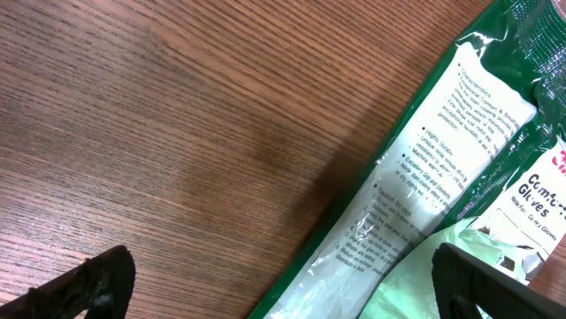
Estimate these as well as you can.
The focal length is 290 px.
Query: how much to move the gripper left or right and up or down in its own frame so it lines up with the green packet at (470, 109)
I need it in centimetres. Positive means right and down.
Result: 9.5, -3.2
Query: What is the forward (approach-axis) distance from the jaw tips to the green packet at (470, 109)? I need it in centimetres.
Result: 7.1
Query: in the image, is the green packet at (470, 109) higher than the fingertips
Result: yes
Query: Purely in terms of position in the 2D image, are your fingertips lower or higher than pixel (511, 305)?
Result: higher
